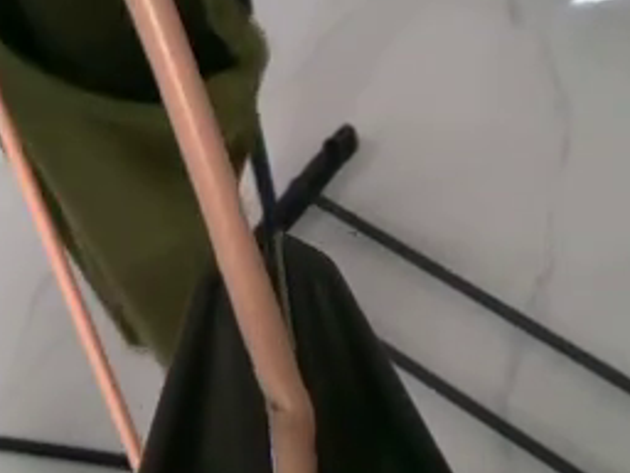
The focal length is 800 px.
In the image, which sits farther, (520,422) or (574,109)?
(574,109)

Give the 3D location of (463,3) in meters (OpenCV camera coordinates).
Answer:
(0.245, -0.392, 1.418)

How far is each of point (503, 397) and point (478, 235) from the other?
24.7 cm

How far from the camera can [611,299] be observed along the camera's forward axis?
1.161m

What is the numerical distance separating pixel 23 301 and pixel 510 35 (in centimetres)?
90.4

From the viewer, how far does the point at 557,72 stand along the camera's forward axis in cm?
133.9

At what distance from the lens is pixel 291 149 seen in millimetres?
1314

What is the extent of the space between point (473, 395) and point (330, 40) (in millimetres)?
655

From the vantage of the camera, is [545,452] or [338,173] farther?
[338,173]

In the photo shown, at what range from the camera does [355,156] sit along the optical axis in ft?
4.257

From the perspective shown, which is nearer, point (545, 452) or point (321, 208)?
point (545, 452)

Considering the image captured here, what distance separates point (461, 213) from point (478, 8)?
0.391m

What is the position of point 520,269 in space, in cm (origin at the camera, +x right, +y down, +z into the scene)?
(28.9, 4.9, 119.1)

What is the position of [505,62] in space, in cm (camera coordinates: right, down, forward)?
(30.1, -27.8, 135.5)

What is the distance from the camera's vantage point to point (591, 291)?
116.8cm

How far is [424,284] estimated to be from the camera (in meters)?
1.189

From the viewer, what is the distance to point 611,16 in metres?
1.380

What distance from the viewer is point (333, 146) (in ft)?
4.152

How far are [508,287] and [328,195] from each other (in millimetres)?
300

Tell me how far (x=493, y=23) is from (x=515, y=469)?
73.4cm

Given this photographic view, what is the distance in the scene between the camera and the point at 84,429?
1.114 m
